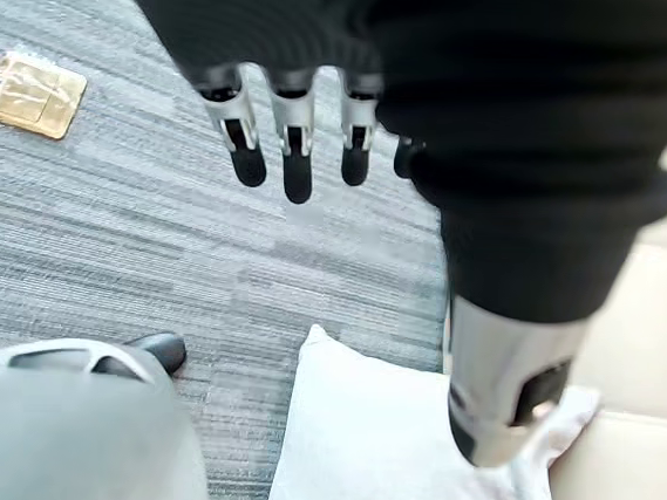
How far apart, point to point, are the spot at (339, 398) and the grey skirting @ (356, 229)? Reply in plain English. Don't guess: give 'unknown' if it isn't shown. unknown
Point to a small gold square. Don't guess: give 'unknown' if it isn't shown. (31, 94)
